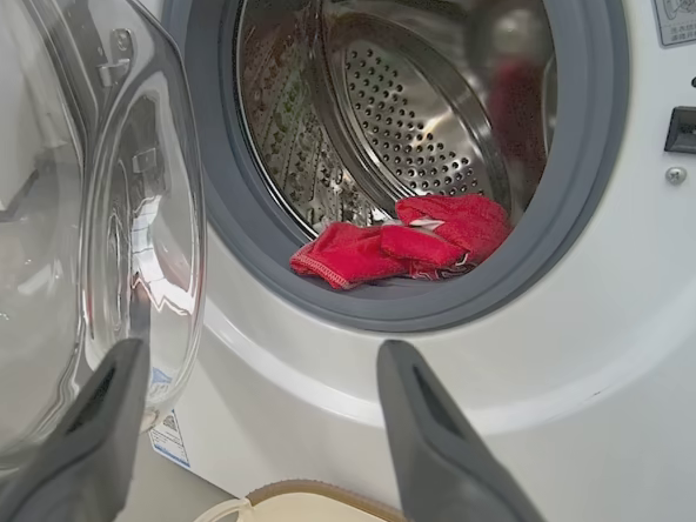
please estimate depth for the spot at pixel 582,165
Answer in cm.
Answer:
Around 33.2 cm.
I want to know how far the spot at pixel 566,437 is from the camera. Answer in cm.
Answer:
Approximately 38.3 cm.
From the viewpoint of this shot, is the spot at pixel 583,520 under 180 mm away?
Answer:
no
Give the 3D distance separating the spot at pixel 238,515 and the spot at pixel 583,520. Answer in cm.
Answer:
About 27.5 cm apart.
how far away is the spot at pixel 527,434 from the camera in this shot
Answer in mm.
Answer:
Roughly 396 mm from the viewpoint.
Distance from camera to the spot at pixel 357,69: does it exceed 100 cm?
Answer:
no
